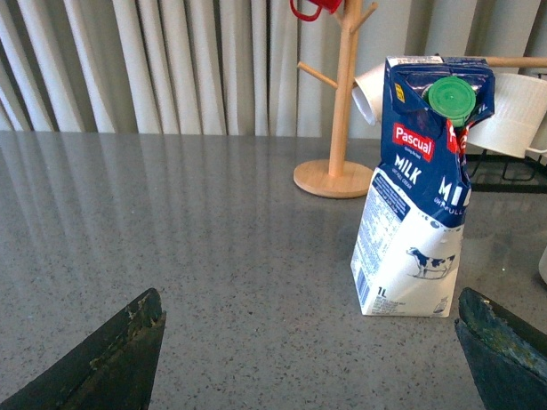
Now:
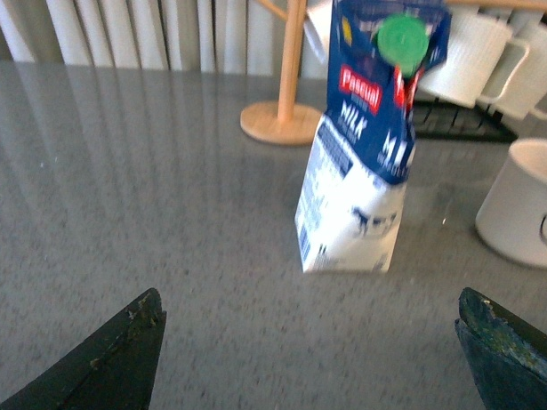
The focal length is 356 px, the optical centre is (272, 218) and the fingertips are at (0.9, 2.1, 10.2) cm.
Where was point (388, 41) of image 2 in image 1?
[438, 99]
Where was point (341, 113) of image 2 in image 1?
[394, 165]
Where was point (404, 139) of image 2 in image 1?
[459, 182]
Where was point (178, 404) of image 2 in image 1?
out of view
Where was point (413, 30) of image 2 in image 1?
[460, 88]
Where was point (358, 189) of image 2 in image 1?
[416, 231]
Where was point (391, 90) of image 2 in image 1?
[443, 140]
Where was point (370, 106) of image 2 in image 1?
[423, 156]
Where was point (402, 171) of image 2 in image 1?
[459, 212]
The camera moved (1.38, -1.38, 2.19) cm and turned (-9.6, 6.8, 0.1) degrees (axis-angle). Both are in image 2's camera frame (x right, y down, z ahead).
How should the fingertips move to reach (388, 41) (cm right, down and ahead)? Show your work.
Same point in image 1: (438, 99)
Lens distortion: small
With the camera's turn undone = (438, 99) rotated by (9.6, -6.8, -0.1) degrees = (399, 36)
Disparity in x = 399 - 388 = 11 px
Pixels from centre = 399 - 272 = 127 px
Depth = (focal length * move right - pixels from centre * move ahead) / disparity = (356 * 1.38 - 127 * 2.19) / 11 = (491.28 - 278.13) / 11 = 213.15 / 11 = 19.4 cm
Right of the camera: about 6.4 cm
Down from the camera: about -9.8 cm
Offset = (right, down, depth) - fingertips = (6.4, -9.8, 19.4) - (0.9, 2.1, 10.2) = (5.5, -11.9, 9.2) cm
Would closing now pinch that exact spot? no
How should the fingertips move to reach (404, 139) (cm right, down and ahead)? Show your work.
Same point in image 1: (459, 182)
Lens distortion: small, but the point shifts too little to triangulate reliably
Depth: about 19.3 cm
Right of the camera = (x - centre x) * depth / focal length = (404 - 272) * 19.3 / 356 = 7.2 cm
Down from the camera = (y - centre y) * depth / focal length = (139 - 218) * 19.3 / 356 = -4.3 cm
Offset = (right, down, depth) - fingertips = (7.2, -4.3, 19.3) - (0.9, 2.1, 10.2) = (6.3, -6.4, 9.1) cm
Would closing now pinch that exact spot? no
